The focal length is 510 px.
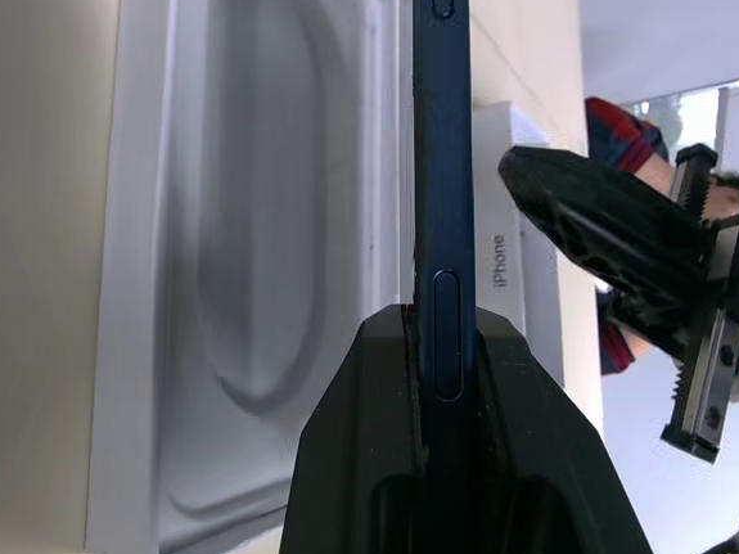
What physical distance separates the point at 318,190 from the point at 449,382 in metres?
0.12

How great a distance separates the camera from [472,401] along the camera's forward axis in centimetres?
6.9

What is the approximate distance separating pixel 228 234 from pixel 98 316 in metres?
0.04

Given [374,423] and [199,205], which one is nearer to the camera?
[374,423]

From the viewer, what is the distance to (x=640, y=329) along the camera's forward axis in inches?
7.20

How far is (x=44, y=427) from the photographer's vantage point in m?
0.10

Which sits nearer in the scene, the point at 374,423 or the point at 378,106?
the point at 374,423

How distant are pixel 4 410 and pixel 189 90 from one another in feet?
0.28

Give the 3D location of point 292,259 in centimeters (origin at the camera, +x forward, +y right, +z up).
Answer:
(16.2, -2.4, 0.6)

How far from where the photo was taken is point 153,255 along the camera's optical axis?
0.11 meters

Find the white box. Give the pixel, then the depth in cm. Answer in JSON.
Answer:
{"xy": [226, 247], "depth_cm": 13.9}

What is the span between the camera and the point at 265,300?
150 millimetres

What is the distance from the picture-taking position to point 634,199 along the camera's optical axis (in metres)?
0.15

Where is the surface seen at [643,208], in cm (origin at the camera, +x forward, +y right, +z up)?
(15.5, 8.5, 2.1)

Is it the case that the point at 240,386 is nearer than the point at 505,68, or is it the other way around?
the point at 240,386

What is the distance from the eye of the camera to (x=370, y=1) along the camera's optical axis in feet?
0.68

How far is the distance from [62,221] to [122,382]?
3.5cm

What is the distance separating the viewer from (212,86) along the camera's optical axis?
0.453 ft
